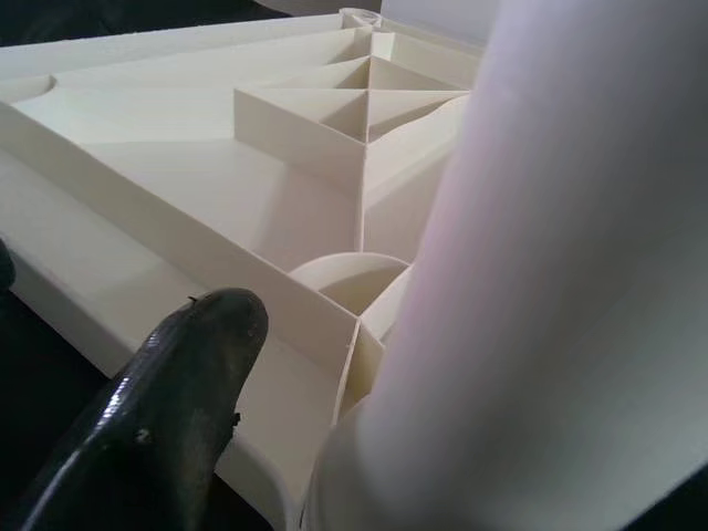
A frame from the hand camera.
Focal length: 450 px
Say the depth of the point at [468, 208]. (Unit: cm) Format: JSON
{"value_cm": 6.0}
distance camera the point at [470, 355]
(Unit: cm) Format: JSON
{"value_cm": 6.7}
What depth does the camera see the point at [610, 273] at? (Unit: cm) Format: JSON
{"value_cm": 6.2}
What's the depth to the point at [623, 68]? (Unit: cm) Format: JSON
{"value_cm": 4.3}
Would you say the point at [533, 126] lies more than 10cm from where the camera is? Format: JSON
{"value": false}
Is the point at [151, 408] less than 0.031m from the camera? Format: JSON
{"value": false}
